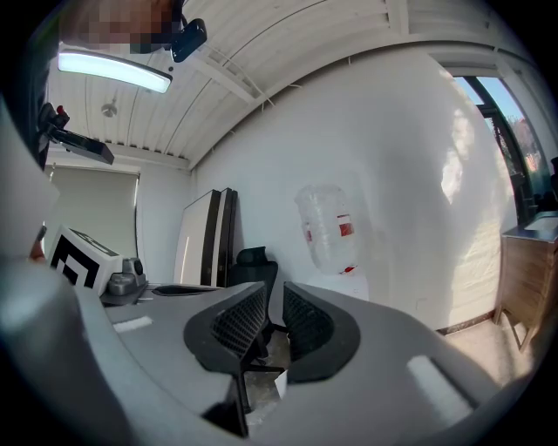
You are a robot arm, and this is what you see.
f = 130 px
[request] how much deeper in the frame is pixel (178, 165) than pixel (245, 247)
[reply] ~2.0 feet.
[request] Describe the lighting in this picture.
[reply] The room is brightly lit by a ceiling light and by sunlight coming in on the right.
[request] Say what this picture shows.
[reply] A wide-angle view past a gripper's black fingers shows a white-walled room with a large clear plastic bottle, a black chair and panels leaning against the wall.
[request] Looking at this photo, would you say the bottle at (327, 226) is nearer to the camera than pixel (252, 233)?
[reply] Yes.
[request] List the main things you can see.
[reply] A clear plastic bottle, a black chair, tall dark-edged panels, a black-and-white marker, a ceiling light, a window, a wooden piece of furniture and black gripper fingers.
